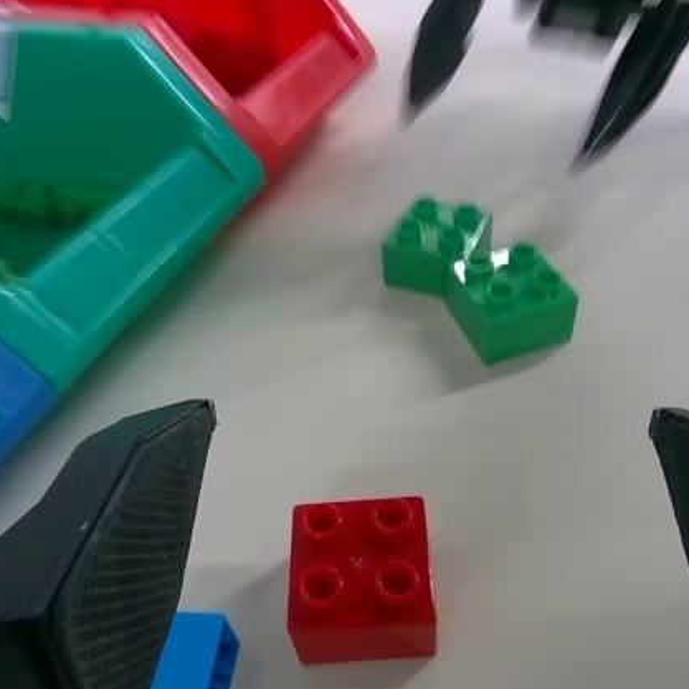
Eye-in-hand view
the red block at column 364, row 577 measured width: 0.032 meters
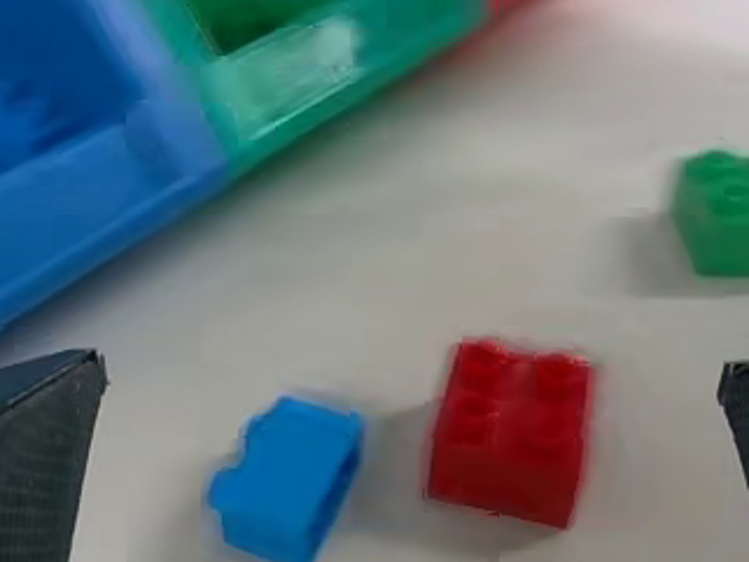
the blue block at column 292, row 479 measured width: 0.025 meters
